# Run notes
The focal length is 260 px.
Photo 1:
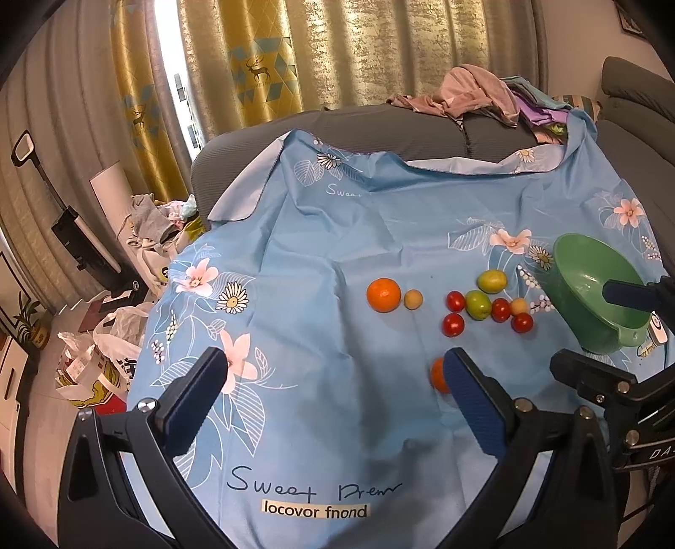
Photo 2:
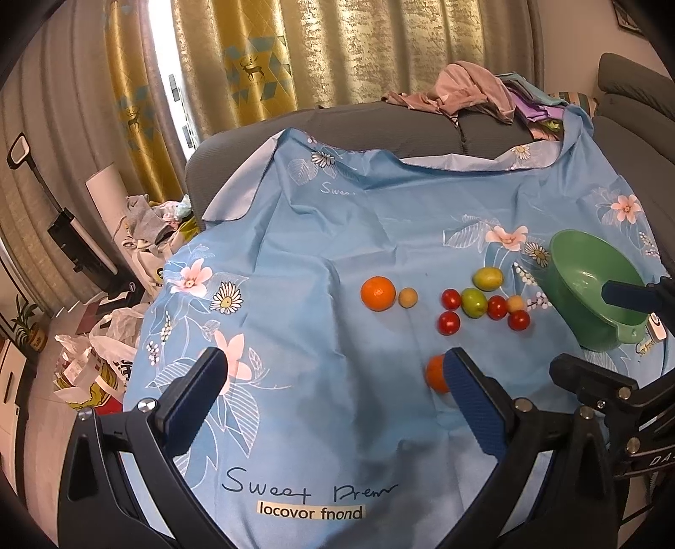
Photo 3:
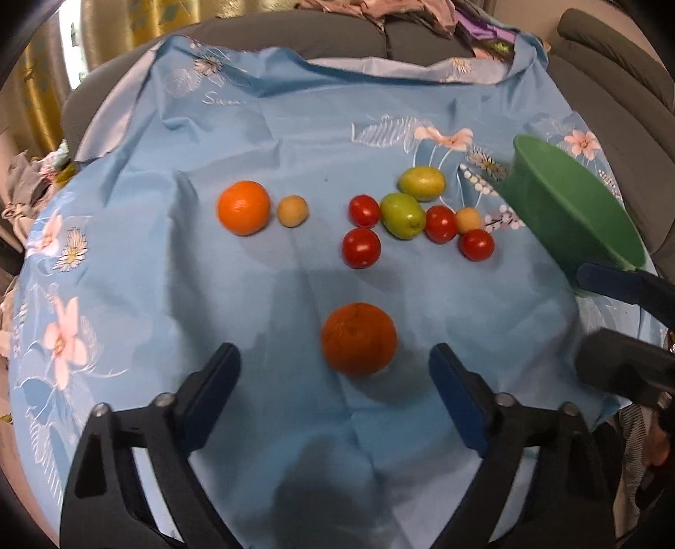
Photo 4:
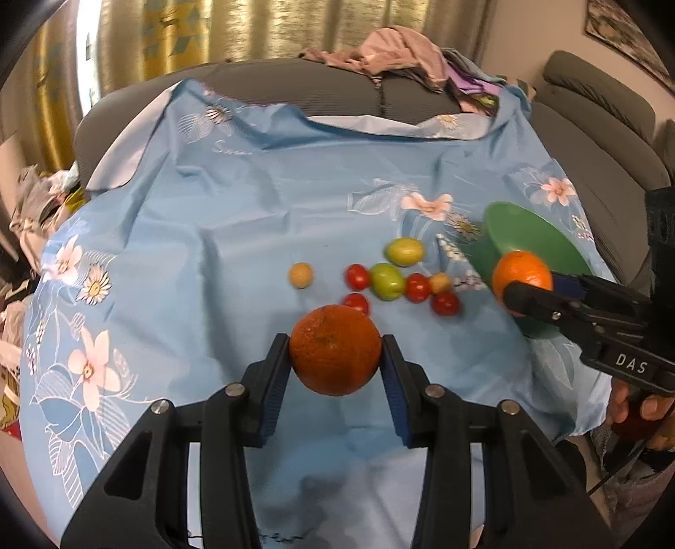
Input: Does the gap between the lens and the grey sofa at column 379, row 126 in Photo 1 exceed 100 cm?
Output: no
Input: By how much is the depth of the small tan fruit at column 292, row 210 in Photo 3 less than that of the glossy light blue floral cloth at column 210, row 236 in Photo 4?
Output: 7 cm
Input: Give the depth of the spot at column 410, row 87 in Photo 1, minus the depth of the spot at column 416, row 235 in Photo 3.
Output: 65 cm
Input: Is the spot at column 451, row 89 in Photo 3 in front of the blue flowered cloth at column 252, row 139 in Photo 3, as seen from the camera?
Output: no
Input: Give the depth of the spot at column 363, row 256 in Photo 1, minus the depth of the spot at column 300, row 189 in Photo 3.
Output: 15 cm
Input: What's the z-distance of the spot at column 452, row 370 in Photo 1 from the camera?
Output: 10 cm
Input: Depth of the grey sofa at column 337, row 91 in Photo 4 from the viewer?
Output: 50 cm
